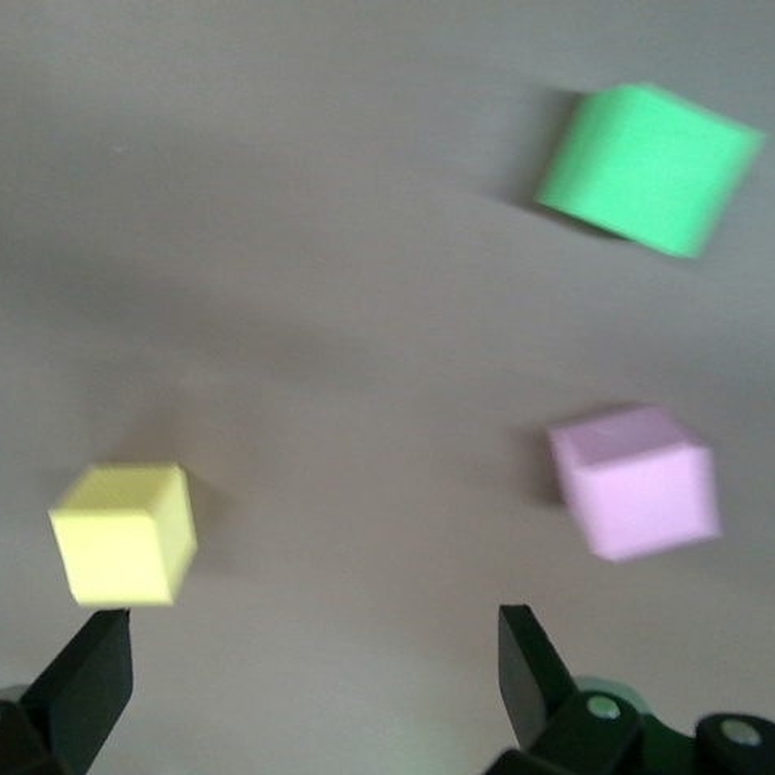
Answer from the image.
### If tape were laid horizontally from the left edge of the picture, which would it reach only using more tape, the purple cube at (636,475) or the yellow block at (123,525)?
The purple cube

### If the gripper slid straight sideways into the yellow block at (123,525), which side of the yellow block at (123,525), as the camera sees it, would not take the hit, right or left?
Left

### Ranking the objects by how close they appear to the image's bottom edge, closest first, does the purple cube at (636,475) rank above the green block at (648,168)?
Yes

